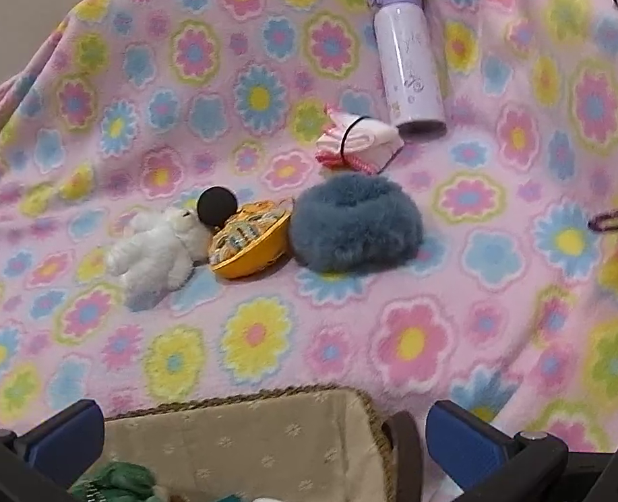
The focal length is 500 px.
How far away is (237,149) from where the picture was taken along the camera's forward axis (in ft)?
1.977

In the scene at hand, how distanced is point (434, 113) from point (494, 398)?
32.9 centimetres

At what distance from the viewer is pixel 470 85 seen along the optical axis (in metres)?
0.518

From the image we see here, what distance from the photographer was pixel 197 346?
1.209 feet

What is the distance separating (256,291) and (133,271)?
107 millimetres

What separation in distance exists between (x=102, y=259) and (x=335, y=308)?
11.11 inches

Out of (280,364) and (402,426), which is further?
(280,364)

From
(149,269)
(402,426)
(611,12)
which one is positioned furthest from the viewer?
(149,269)

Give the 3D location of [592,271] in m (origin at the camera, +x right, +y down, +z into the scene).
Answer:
(0.209, 0.012, 0.329)

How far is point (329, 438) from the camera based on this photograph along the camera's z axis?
324 mm

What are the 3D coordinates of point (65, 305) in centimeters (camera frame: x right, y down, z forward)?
(-23.8, 5.2, 45.2)

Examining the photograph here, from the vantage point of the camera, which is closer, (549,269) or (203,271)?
(549,269)

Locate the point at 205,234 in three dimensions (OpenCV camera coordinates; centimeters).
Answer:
(-9.3, -1.6, 44.9)

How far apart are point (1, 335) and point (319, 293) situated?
32.7cm

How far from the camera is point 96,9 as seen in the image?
0.557 metres

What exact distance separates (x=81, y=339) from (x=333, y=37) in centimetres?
43.6

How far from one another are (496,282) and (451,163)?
0.177 meters

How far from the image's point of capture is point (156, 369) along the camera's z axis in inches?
14.26

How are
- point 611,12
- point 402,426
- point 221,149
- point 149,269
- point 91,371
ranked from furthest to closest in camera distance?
point 221,149, point 149,269, point 91,371, point 611,12, point 402,426

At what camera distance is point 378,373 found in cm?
33.0

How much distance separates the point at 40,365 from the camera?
1.295 ft

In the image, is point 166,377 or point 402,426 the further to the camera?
point 166,377

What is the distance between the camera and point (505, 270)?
352 mm
